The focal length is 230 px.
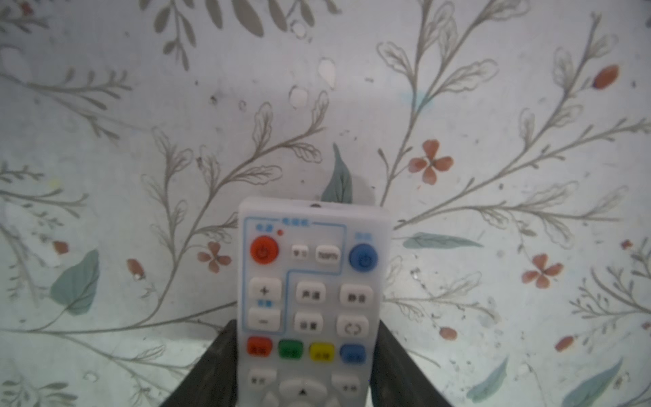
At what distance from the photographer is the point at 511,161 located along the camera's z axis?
0.260 ft

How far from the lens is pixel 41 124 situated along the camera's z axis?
0.266 ft

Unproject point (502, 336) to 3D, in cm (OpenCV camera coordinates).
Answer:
(8.3, 5.3, 9.6)

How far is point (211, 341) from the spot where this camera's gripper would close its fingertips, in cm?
4.2

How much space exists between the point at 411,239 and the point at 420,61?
0.189 ft

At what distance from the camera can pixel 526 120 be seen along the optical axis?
0.076 meters

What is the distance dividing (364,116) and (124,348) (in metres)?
0.137

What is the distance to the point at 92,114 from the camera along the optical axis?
8.0cm

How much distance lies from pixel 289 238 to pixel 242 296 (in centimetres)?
2.3

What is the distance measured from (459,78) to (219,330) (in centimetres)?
12.8

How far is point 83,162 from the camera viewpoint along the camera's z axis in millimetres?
84

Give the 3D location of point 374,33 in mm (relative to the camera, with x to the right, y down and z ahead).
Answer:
(22, -49, 72)

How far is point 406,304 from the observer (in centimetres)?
9.3

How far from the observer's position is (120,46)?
2.93 inches

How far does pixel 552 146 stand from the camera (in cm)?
7.8

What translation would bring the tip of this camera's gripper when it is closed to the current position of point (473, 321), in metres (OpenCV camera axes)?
(0.070, -0.004, 0.000)

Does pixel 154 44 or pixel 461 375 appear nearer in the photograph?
pixel 154 44

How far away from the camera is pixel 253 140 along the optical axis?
0.080 metres

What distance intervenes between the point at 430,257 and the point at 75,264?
0.470ft

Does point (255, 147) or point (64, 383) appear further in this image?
point (64, 383)

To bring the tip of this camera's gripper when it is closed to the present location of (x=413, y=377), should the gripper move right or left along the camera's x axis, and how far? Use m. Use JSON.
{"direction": "right", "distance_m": 0.034}

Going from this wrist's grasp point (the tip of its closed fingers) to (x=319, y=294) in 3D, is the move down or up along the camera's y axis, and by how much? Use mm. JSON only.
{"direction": "up", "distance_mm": 23}

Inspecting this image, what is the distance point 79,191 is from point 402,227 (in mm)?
123

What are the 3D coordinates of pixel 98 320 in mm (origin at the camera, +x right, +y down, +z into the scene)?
(-91, 49, 100)
